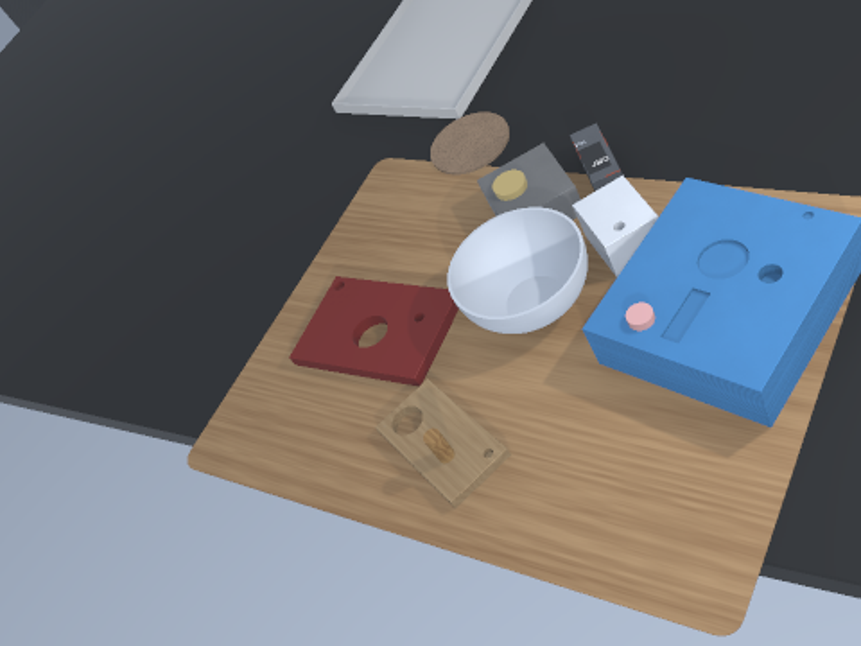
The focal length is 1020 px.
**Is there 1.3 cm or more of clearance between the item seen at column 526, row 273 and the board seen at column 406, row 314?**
Yep.

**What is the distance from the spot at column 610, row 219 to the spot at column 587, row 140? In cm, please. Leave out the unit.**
14.1

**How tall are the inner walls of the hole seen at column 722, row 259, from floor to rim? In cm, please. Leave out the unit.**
0.5

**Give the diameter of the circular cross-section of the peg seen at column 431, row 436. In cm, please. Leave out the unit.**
1.6

